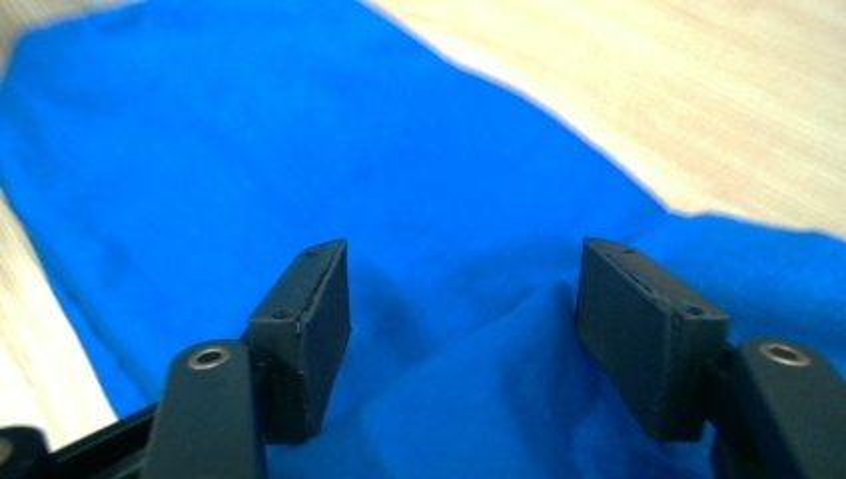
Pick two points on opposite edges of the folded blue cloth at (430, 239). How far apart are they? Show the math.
Real size ≈ 19.4 cm
Endpoints: (30, 239), (833, 239)
Apparent size = 833 - 30 = 803 px
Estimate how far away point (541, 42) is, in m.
0.167
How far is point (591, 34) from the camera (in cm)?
17.0
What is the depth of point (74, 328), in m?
0.111
